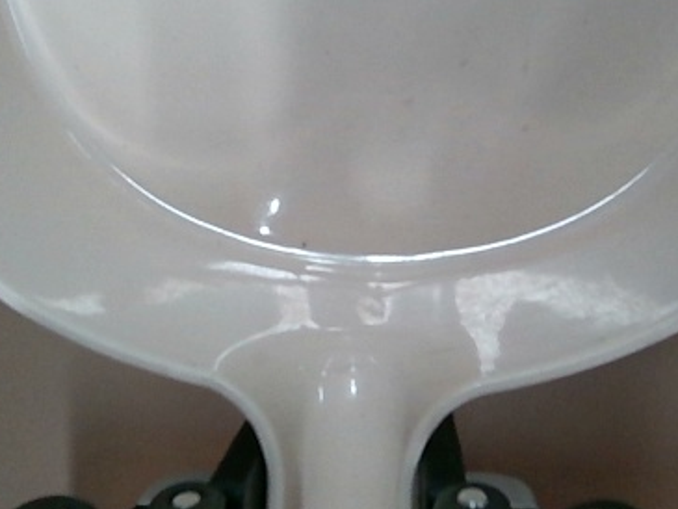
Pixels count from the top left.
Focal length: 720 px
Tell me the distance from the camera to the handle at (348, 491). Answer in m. 0.141 m
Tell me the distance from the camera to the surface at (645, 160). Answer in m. 0.189 m
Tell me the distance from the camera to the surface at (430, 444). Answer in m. 0.142 m
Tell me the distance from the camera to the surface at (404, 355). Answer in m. 0.166 m
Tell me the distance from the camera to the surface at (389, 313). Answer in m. 0.183 m
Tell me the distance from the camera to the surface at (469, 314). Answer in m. 0.177 m
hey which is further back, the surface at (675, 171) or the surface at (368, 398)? The surface at (675, 171)
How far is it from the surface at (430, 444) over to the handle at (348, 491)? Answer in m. 0.018 m
